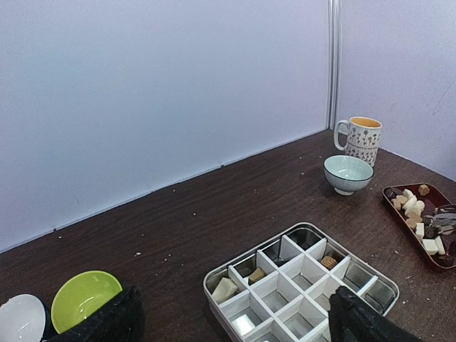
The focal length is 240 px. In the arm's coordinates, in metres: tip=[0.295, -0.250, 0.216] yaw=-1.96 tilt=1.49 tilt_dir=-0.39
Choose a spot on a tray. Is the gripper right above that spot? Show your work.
Tray: at (263, 306)
Where the gripper would land: below the picture
Offset right in the picture ≈ 0.019 m
Offset up in the picture ≈ 0.086 m
Picture right, in the arm's axes = (cos(yaw), sin(yaw)) = (cos(-1.96), sin(-1.96)) = (-0.379, -0.925)
Picture up, in the arm's axes = (-sin(yaw), cos(yaw)) = (0.925, -0.379)
Move = offset right × picture right + offset up × picture up = 0.019 × (-0.379, -0.925) + 0.086 × (0.925, -0.379) = (0.072, -0.050) m
Goal = tip + move = (0.295, -0.250) + (0.072, -0.050) = (0.367, -0.300) m
Distance to move = √(0.072² + (-0.050)²) = 0.088 m
Lined up (within 0.02 m)? 0.088 ≥ 0.02, so no
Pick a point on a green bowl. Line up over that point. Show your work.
Green bowl: at (90, 288)
Where the gripper would land: below the picture
Offset right in the picture ≈ -0.227 m
Offset up in the picture ≈ 0.112 m
Picture right, in the arm's axes = (cos(yaw), sin(yaw)) = (cos(-1.96), sin(-1.96)) = (-0.379, -0.925)
Picture up, in the arm's axes = (-sin(yaw), cos(yaw)) = (0.925, -0.379)
Move = offset right × picture right + offset up × picture up = -0.227 × (-0.379, -0.925) + 0.112 × (0.925, -0.379) = (0.190, 0.168) m
Goal = tip + move = (0.295, -0.250) + (0.190, 0.168) = (0.485, -0.082) m
Distance to move = √(0.190² + 0.168²) = 0.254 m
Already lined up (within 0.02 m)? 0.254 ≥ 0.02, so no
